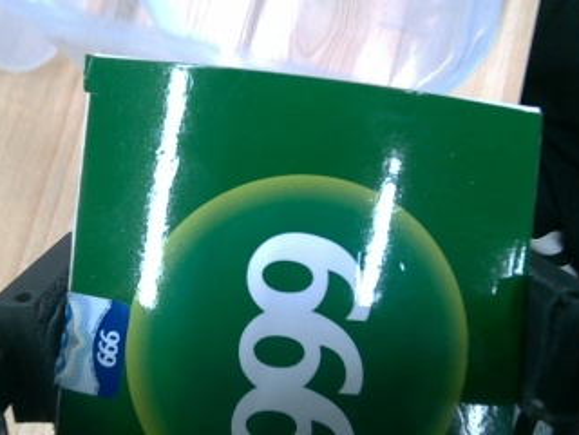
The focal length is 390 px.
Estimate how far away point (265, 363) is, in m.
0.07
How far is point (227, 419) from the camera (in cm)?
6.8
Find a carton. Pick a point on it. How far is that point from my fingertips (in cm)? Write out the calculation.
Where the fingertips would meet: pixel (268, 243), depth ≈ 11.4 cm
Carton: pixel (304, 198), depth ≈ 6.7 cm
Forward = object depth − fingertip depth = 6.7 − 11.4 = -4.7 cm
Right of the fingertips ≈ 0.2 cm
Down from the fingertips ≈ -1.1 cm
Straight-line distance = √(forward² + right² + down²) = √((-4.7)² + 0.2² + (-1.1)²) = 4.8 cm
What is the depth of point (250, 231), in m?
0.07
